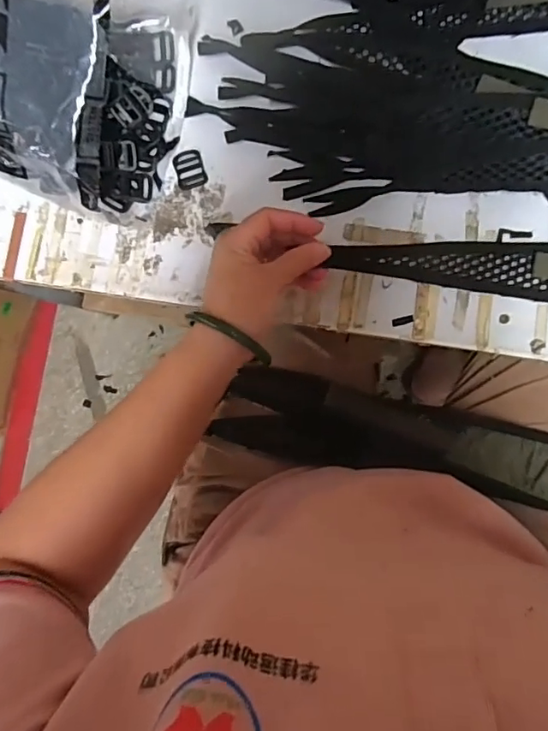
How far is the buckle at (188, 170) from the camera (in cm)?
48.2
